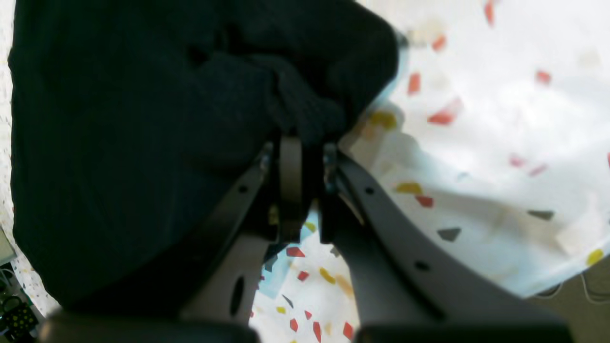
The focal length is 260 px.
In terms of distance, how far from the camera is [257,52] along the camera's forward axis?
5.18 inches

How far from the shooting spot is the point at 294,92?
11.8 centimetres

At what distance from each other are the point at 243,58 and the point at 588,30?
0.436ft

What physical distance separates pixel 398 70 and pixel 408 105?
0.02 metres

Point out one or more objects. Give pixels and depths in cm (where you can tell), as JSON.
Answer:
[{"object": "table", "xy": [476, 119], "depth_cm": 10.3}, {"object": "t-shirt", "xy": [143, 119]}]

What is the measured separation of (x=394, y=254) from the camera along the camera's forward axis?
60 mm

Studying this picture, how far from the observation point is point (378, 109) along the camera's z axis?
116 millimetres

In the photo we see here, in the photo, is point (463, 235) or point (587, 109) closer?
point (587, 109)

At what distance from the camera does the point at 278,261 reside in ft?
0.60

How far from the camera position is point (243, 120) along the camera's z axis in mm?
147

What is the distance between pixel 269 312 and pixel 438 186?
161mm

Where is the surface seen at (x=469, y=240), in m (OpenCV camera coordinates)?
(0.073, 0.031, 0.117)

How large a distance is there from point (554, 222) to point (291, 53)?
12.9cm

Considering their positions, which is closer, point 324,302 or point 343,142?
point 343,142

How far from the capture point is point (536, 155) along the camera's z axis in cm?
9.7

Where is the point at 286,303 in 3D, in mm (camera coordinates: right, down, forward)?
(-14, 96, 191)

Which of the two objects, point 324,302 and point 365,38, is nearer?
point 365,38

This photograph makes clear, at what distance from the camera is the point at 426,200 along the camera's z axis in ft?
0.40
